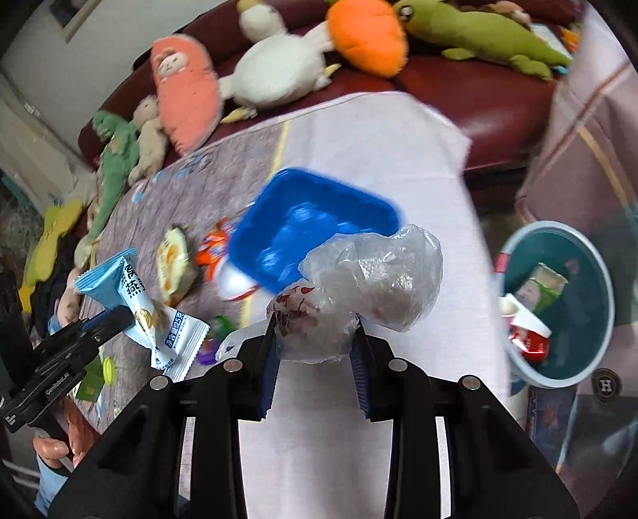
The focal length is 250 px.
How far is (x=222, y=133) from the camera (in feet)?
2.218

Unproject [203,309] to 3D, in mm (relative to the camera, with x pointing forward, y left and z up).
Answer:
(306, 155, -68)

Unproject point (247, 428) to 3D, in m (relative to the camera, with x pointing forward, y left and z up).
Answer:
(0.213, 0.076, -0.181)

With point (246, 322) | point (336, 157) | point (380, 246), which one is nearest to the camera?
point (380, 246)

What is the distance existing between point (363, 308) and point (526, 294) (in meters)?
0.443

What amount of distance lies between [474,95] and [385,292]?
0.631 meters

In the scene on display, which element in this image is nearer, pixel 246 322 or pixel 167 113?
pixel 246 322

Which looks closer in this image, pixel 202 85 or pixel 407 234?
pixel 407 234

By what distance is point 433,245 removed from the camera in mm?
119

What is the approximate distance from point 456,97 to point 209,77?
0.814 m

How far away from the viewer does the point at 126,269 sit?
0.132 metres

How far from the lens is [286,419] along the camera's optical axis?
0.680 ft

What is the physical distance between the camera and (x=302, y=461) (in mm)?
181

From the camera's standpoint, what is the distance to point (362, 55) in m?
0.550

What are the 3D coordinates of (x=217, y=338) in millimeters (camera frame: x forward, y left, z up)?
(259, 117, -92)

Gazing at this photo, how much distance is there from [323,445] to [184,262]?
0.265m

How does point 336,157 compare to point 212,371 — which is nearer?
point 212,371

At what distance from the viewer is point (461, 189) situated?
0.260 metres

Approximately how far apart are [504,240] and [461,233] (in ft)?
2.058

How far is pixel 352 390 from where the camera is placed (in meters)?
0.203

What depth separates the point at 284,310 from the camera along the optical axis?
10.7 cm

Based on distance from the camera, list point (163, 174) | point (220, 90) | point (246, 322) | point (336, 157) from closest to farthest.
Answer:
1. point (246, 322)
2. point (336, 157)
3. point (163, 174)
4. point (220, 90)

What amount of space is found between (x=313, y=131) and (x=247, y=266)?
287 mm
